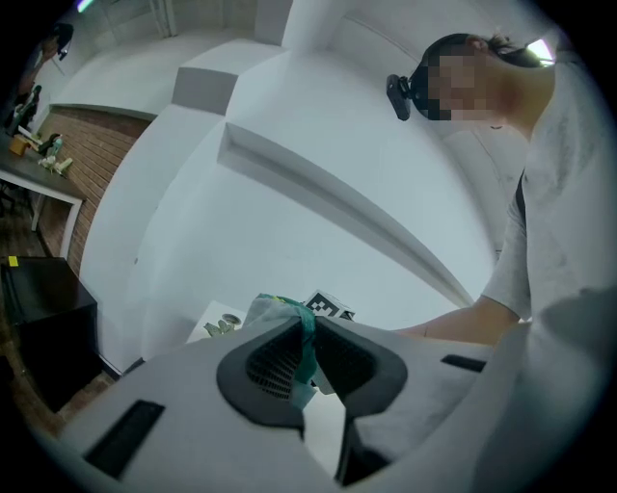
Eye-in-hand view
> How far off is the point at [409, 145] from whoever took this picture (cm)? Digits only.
90.4
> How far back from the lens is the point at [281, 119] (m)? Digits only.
0.600
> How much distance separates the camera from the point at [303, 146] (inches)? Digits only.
24.6
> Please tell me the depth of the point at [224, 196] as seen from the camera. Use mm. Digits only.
659
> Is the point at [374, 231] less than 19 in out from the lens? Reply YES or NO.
NO.
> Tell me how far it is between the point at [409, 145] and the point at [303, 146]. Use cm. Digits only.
95.4
